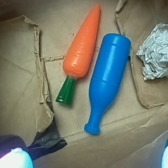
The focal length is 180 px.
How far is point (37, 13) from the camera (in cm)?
22.1
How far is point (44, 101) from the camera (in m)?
0.196
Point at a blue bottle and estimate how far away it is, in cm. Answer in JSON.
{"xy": [106, 75], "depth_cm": 19.0}
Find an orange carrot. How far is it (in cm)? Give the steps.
Pixel: (82, 51)
Edge pixels: (68, 50), (92, 57)
Apparent span = sqrt((92 - 68)^2 + (57 - 50)^2) = 25 px
Real span: about 2.8 cm
Distance = focal length * real span / apparent span = 180 * 2.8 / 25 = 20.2 cm
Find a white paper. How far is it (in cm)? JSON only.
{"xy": [163, 50], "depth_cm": 18.0}
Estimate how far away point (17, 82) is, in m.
0.208
